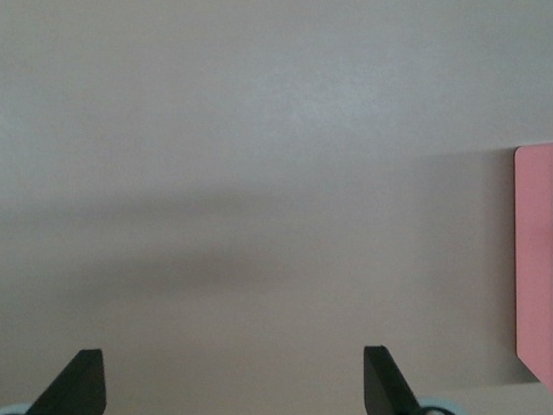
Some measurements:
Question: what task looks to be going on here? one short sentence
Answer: Can't tell the task from this frame, as the gripper is just over a mostly bare surface with nothing visibly held.

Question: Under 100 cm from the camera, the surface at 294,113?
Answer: Yes

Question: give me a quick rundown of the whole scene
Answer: Mostly a plain greyish surface with soft shadows and a faint sheen. A flat-looking pink object is cut off at the right edge, and two dark gripper fingers poke in from the bottom. Not enough of the pink thing shows to say what it is.

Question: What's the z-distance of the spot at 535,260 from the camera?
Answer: 56.3 cm

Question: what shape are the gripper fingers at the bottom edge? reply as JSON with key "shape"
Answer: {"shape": "angled wedge"}

